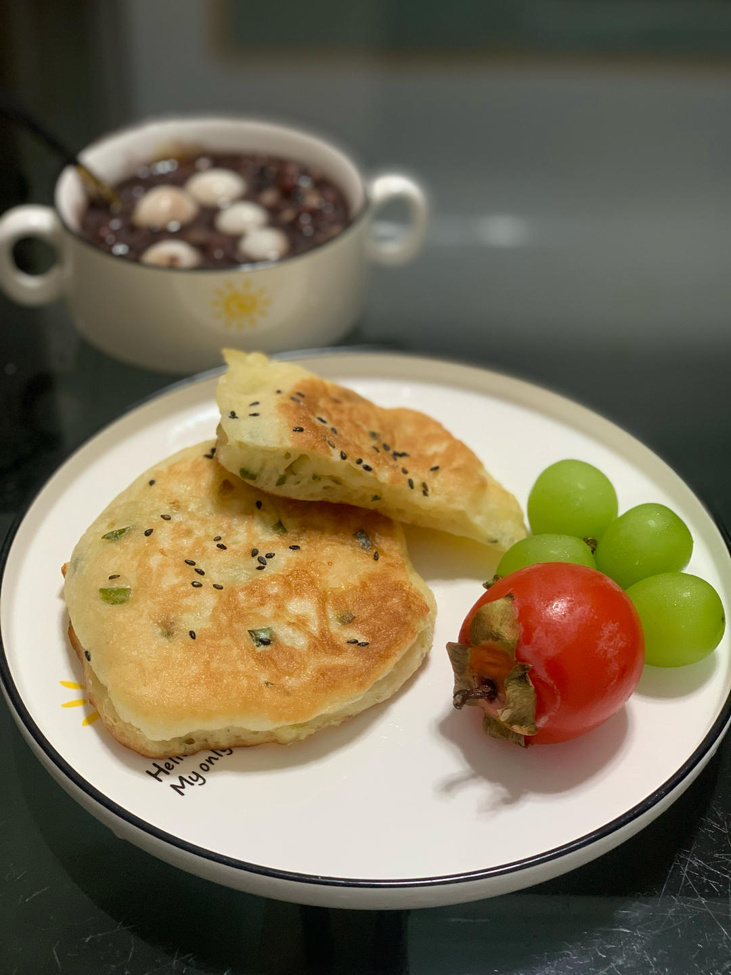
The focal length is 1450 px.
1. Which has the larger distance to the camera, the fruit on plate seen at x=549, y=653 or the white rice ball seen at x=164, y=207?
the white rice ball
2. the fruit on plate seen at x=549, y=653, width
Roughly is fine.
0.05 m
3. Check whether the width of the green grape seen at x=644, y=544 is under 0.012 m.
no
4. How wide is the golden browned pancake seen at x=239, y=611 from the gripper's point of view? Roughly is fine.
0.10 m
